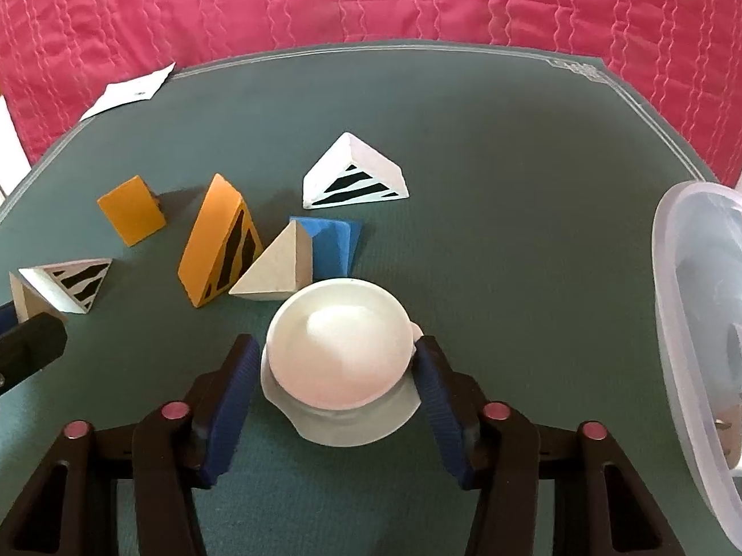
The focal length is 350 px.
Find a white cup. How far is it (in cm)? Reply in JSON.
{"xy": [340, 339], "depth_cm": 11.9}
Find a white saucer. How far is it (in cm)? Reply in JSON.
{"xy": [360, 426], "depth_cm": 11.0}
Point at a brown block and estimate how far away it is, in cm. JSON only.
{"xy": [132, 210], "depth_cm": 18.2}
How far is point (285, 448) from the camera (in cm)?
11.2
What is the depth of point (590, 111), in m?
0.25
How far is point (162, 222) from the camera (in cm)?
19.9
